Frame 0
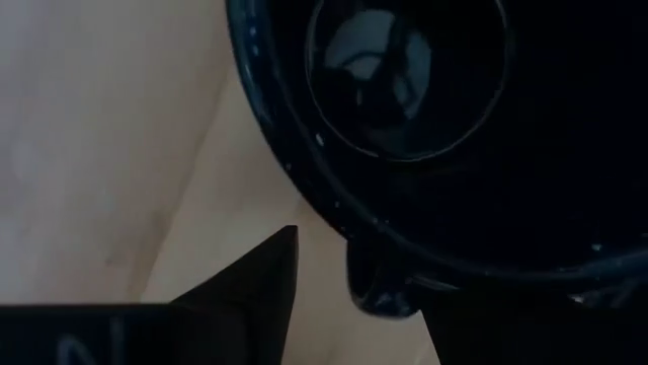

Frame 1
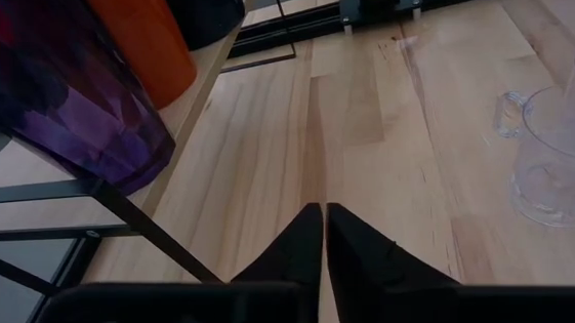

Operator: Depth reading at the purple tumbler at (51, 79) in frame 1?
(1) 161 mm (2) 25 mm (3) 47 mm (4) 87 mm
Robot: 1
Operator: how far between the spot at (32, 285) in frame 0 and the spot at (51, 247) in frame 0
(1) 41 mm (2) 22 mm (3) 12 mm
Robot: 2
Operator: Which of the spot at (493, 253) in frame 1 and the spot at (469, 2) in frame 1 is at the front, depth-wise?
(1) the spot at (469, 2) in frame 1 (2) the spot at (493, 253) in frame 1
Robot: 2
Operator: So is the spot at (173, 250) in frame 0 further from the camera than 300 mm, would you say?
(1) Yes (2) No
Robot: 2
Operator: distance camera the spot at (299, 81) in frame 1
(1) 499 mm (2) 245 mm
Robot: 1
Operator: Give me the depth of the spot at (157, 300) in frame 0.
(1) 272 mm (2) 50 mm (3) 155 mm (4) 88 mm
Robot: 3
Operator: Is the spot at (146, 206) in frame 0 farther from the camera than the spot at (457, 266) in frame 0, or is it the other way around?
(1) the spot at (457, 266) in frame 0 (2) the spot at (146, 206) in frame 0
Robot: 2
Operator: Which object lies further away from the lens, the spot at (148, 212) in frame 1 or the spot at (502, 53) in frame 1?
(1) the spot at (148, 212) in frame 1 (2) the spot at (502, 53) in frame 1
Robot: 2
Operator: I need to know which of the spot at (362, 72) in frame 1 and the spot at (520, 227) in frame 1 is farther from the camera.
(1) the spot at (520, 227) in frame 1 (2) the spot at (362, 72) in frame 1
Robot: 2
